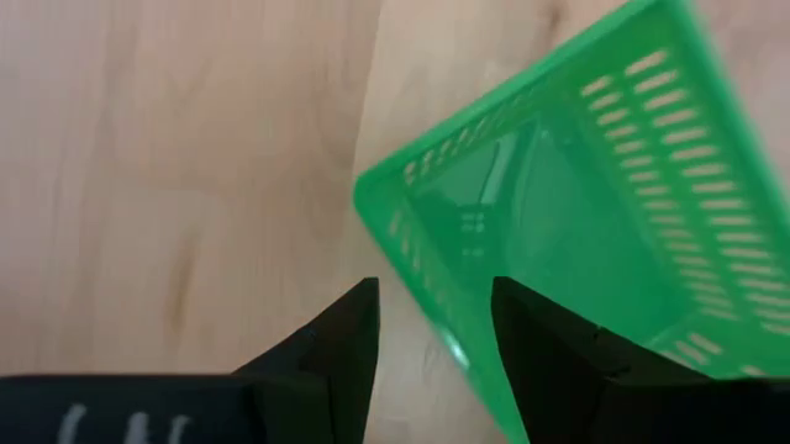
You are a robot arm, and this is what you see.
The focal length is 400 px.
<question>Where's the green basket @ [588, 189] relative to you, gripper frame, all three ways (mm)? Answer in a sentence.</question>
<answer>Shift 73 millimeters right, 9 millimeters up and 73 millimeters forward.</answer>
